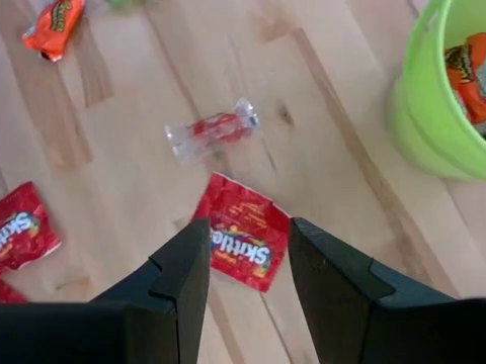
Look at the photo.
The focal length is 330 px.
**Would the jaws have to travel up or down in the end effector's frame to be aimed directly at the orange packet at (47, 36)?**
up

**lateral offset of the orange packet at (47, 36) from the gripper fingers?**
17.5 cm to the left

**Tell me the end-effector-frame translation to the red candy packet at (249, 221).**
0.8 cm to the right, then 7.2 cm down, then 14.8 cm forward

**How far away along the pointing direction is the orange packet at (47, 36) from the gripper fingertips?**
22.9 cm

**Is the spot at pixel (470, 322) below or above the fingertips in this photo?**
below

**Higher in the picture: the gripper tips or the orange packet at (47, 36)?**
the orange packet at (47, 36)

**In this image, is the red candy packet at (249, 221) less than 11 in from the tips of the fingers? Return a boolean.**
true

